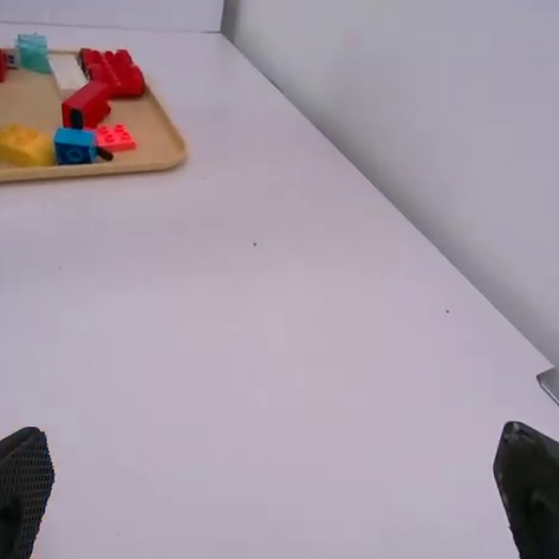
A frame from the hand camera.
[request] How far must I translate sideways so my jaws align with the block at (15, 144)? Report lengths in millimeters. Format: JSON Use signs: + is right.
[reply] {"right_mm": -223}
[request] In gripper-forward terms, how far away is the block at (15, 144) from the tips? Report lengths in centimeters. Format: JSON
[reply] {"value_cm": 34.3}
